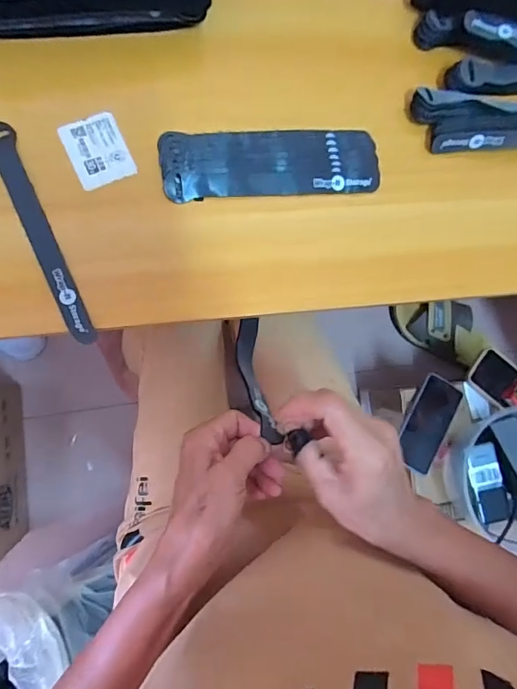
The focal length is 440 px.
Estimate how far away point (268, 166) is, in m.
0.390
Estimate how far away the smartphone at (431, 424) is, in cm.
75.7
